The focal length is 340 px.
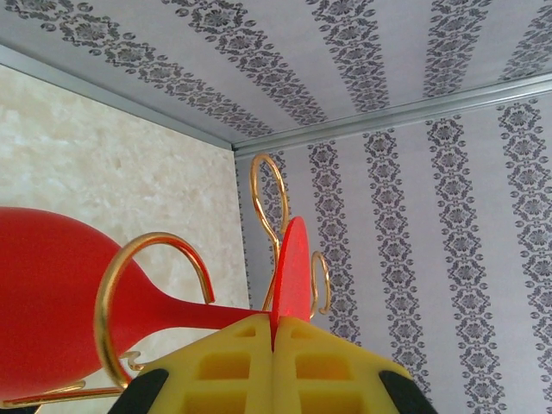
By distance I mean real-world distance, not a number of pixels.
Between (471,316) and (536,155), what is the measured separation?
13.54 inches

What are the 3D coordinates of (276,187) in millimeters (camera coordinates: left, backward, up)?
(-16, -866, 57)

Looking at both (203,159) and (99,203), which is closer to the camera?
(99,203)

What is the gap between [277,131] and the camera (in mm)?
830

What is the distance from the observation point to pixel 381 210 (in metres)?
0.767

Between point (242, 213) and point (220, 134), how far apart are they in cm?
21.6

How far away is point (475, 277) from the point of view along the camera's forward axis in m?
0.691

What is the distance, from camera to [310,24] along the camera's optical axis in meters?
0.422

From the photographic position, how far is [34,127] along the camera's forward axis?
0.380 m

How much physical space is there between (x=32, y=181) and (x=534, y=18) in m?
0.676

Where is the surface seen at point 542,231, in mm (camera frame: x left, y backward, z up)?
(-528, -651, -42)

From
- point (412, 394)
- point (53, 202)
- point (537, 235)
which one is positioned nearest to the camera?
point (412, 394)

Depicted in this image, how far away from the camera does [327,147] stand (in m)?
0.819

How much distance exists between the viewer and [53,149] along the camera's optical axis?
1.303 ft

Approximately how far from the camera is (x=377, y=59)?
0.529 m

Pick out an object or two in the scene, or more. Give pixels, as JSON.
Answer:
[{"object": "red wine glass", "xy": [53, 293]}]

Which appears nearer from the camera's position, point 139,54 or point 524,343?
point 139,54

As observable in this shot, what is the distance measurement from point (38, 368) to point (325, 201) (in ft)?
2.413
